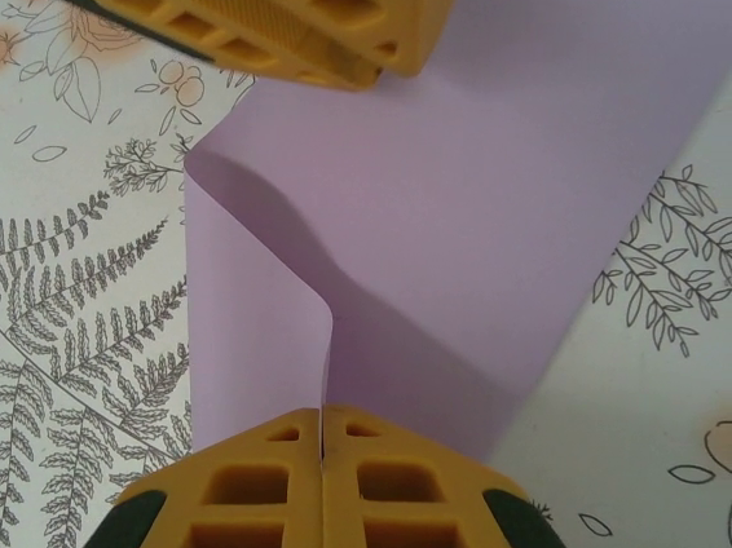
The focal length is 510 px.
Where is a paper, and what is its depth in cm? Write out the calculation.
Location: (488, 172)
Edges: (185, 189), (643, 203)
Size in the image = √((643 - 185)² + (203 - 189)²) = 458 px
True size ≈ 10.9 cm
Distance from the camera = focal length × true size / size in the image = 510 × 10.9 / 458 = 12.1 cm
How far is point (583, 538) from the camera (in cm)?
9.4
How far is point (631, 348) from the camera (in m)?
0.100
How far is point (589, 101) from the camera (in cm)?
11.4
